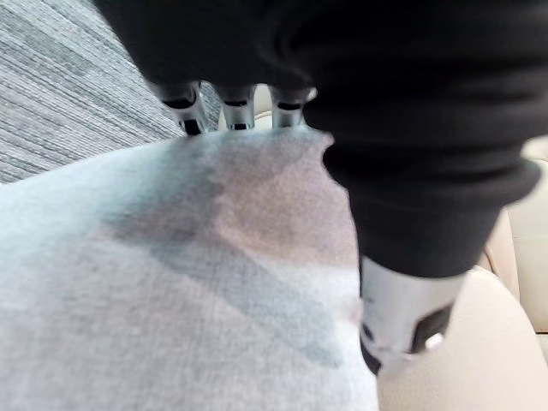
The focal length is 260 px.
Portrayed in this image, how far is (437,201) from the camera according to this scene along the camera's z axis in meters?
0.04

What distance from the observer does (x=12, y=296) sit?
8.7 cm

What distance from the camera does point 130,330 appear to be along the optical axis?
80 millimetres

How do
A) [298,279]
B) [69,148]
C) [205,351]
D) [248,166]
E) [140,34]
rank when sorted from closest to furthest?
[140,34], [205,351], [298,279], [248,166], [69,148]

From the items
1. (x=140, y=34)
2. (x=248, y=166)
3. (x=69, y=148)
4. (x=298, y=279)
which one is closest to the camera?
(x=140, y=34)

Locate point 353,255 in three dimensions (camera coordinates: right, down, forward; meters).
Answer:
(0.031, 0.018, 0.109)

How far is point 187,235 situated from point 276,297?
1.81 inches

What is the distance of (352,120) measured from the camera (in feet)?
0.16

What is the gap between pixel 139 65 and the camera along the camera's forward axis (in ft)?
0.24

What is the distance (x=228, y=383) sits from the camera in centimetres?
7.7

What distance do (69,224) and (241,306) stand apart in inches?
3.29

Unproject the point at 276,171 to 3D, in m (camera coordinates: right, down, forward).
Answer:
(-0.002, -0.020, 0.126)

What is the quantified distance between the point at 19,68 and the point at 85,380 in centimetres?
48.8

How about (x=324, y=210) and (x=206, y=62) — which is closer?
(x=206, y=62)

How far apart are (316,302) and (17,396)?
0.09m

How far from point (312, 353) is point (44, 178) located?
0.16 meters

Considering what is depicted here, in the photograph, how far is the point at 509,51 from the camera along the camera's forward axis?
0.117 ft

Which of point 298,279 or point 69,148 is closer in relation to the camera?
point 298,279

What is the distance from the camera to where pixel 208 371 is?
78 millimetres

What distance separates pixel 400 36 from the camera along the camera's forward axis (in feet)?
0.13

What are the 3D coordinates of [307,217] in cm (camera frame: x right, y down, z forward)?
(1.2, 0.2, 11.7)

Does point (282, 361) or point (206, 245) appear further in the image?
point (206, 245)

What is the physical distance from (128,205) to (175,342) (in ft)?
0.22
